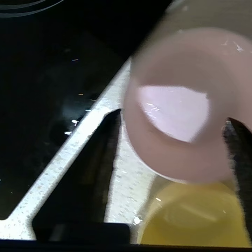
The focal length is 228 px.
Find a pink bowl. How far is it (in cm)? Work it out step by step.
Pixel: (203, 104)
Edges: (198, 183), (206, 27)
Size in pixels = √((206 - 198)² + (183 - 27)²) = 156 px
Real size ≈ 13.9 cm
Distance = focal length · real size / size in pixels = 228 · 13.9 / 156 = 20.3 cm
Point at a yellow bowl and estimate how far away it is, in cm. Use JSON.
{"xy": [193, 217], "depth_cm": 26.0}
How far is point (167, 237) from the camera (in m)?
0.253
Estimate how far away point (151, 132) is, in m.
0.223
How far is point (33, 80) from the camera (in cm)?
19.9
